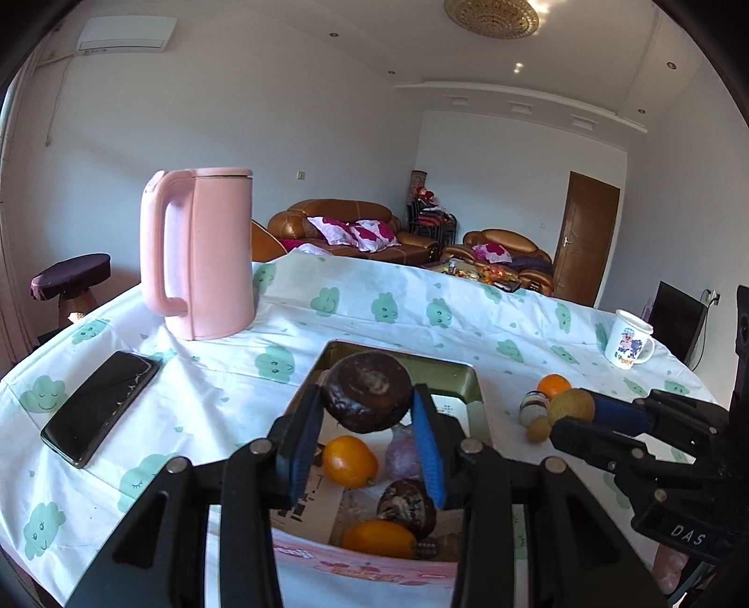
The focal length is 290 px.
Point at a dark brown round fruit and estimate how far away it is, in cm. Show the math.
Position in the image: (368, 389)
Edge pixels: (324, 400), (411, 384)
Size in the image = √((411 - 324)² + (400 - 384)²) = 88 px
True size ≈ 3.6 cm
Distance = focal length · true size / size in the image = 290 · 3.6 / 88 = 11.9 cm
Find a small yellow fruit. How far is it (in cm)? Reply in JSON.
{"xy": [378, 537], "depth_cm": 11.7}
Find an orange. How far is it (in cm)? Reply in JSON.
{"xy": [349, 463], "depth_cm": 17.0}
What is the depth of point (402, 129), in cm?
375.6
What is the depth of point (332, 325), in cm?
40.1
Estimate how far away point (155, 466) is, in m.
0.148
